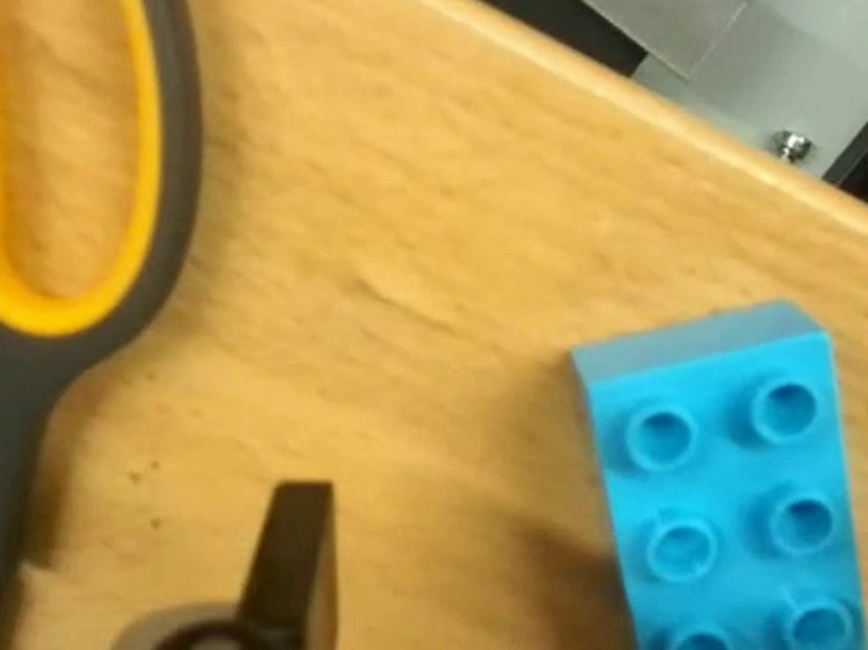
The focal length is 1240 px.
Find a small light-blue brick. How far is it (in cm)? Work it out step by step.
Location: (743, 566)
Edge pixels: (619, 569), (851, 520)
Apparent size = √((851 - 619)² + (569 - 520)²) = 237 px
Actual size ≈ 3.4 cm
Depth = focal length × actual size / apparent size = 1240 × 3.4 / 237 = 17.8 cm
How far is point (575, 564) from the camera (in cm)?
20.9
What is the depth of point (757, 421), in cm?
17.5
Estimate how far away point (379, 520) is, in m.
0.20
